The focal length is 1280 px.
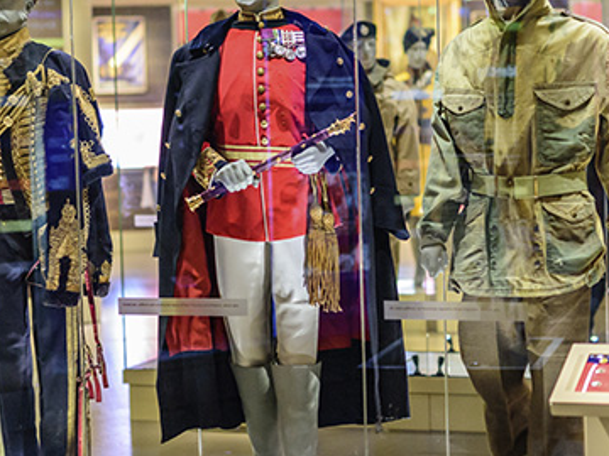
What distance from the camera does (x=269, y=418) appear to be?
371cm

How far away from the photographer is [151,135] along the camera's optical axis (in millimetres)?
3755

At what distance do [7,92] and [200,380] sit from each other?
3.38ft

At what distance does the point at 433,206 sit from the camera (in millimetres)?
3441

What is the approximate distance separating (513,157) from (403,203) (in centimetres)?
36

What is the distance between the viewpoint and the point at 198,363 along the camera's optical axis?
12.3 ft

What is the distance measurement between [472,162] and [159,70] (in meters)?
0.97

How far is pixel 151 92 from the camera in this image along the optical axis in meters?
3.74

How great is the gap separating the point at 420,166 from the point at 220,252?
631 millimetres

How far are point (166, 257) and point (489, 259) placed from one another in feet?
3.12

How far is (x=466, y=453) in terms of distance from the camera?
357 cm

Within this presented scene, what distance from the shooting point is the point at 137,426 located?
3892 millimetres

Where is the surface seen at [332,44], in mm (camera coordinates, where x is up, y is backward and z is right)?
(511, -3567, 78)

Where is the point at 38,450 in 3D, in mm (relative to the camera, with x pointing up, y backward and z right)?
(-676, -3912, -809)

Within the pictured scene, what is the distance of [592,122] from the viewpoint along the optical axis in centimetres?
326

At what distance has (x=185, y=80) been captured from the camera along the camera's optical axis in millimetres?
3670

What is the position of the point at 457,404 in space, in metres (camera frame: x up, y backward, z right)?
(-0.49, -3.56, 0.43)

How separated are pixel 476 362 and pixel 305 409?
0.52 metres
